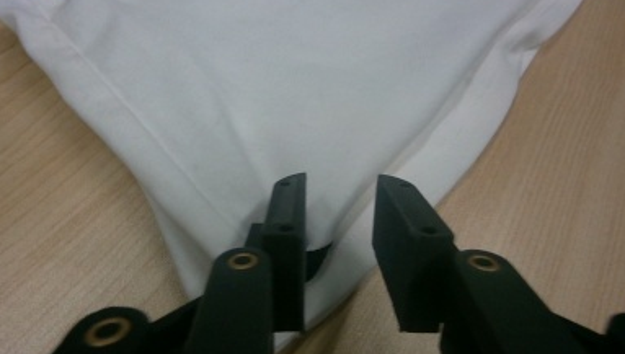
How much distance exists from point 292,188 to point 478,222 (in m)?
0.08

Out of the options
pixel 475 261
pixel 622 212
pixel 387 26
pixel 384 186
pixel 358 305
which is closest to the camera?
pixel 475 261

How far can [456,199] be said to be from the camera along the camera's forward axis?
5.37 inches

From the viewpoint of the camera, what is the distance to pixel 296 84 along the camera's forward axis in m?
0.14

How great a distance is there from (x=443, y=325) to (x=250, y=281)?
0.133 feet

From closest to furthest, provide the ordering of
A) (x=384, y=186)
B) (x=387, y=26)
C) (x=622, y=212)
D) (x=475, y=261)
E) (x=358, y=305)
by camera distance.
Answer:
1. (x=475, y=261)
2. (x=384, y=186)
3. (x=358, y=305)
4. (x=622, y=212)
5. (x=387, y=26)

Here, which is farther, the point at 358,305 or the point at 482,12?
the point at 482,12

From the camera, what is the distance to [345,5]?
6.96 inches

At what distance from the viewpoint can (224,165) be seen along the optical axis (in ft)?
0.35

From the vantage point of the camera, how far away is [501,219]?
0.13 meters

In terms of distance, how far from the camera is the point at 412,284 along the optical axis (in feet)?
0.23

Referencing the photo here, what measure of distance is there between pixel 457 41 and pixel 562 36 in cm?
8.0

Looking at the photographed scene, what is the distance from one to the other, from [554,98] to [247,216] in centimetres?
16.4

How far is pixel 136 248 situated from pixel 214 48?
85mm

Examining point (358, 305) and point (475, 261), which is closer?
point (475, 261)

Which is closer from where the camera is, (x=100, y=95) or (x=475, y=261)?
(x=475, y=261)

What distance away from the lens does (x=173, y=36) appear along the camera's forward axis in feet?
0.47

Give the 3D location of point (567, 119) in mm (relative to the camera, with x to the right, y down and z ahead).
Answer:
(120, -27, 168)

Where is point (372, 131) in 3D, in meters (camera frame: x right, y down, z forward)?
(0.022, -0.017, 0.128)

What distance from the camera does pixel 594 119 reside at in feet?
0.56

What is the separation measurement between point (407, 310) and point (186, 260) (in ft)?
0.19

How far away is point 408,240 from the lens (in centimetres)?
7.2

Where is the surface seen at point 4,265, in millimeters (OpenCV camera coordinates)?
(-93, 27, 104)
